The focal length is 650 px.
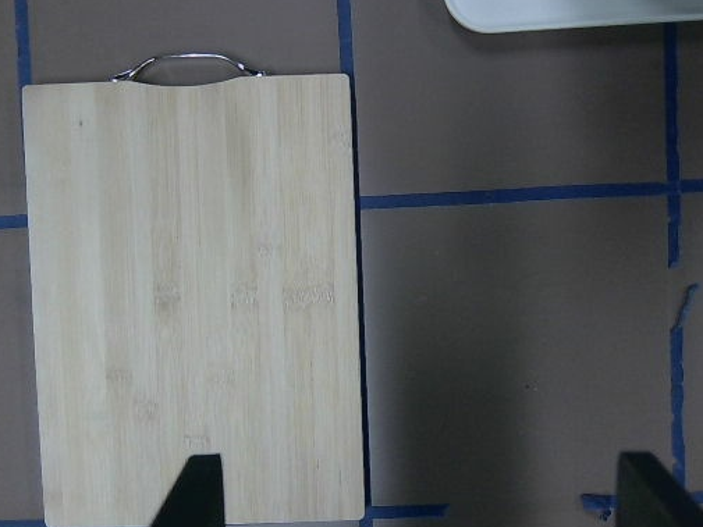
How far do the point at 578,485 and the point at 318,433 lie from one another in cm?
20.2

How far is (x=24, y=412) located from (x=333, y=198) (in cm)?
28.8

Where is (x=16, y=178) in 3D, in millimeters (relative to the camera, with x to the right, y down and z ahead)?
(-252, -64, 488)

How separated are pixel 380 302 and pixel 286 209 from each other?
100 mm

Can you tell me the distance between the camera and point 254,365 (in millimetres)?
487

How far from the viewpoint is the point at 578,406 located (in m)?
0.490

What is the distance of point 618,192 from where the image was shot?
0.474m

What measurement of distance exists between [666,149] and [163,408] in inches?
16.55

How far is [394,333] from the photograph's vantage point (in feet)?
1.607

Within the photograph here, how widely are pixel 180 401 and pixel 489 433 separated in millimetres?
234

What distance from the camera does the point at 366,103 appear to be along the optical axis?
0.476 meters

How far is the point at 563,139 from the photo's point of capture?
0.473 meters

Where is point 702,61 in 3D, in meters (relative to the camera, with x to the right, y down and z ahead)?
(0.258, -0.149, 0.465)

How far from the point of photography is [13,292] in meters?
0.495

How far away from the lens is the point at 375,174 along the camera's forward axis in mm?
480

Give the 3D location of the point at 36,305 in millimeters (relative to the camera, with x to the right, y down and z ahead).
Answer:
(-235, 31, 489)

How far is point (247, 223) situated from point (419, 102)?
0.514 feet

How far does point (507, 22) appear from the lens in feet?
1.525
